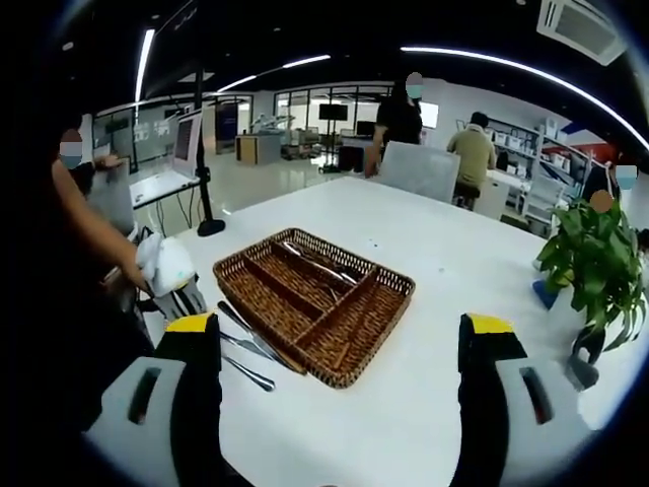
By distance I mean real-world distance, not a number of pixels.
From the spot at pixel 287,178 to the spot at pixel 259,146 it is 151 centimetres.
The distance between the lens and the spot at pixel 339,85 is 563 centimetres.
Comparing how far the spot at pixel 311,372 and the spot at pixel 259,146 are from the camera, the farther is the spot at pixel 259,146.
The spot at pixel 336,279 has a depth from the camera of 43 centimetres.
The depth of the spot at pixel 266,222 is 70 centimetres.
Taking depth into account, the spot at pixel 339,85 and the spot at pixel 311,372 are 705 centimetres apart.
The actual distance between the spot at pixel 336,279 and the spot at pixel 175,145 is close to 88 centimetres.
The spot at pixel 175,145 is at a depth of 70 centimetres.
